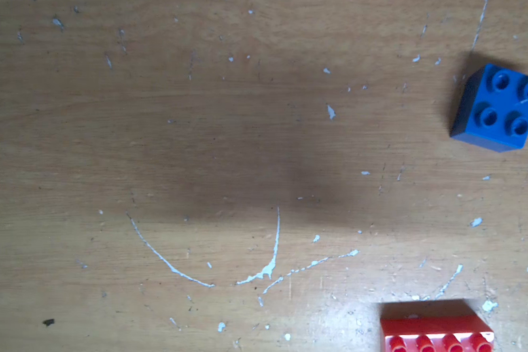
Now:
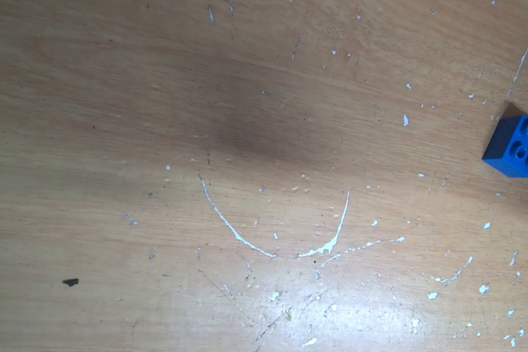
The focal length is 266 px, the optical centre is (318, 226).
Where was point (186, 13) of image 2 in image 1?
[87, 67]
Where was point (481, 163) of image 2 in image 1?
[451, 142]
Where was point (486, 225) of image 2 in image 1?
[476, 221]
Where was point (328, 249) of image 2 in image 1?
[268, 273]
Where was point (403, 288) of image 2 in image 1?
[370, 311]
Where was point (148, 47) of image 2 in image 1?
[64, 107]
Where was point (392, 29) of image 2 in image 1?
[292, 14]
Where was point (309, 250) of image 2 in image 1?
[247, 276]
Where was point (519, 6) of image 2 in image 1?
out of view
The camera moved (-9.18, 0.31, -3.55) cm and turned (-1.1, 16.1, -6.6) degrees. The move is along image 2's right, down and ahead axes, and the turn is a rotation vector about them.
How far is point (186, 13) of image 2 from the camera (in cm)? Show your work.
Match in image 1: (87, 67)
Lens distortion: small, but non-square pixels can throw off triangulation
Depth by eye ≈ 15.0 cm
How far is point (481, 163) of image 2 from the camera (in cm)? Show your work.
Match in image 1: (451, 142)
Lens distortion: small, but non-square pixels can throw off triangulation
Depth by eye ≈ 21.0 cm
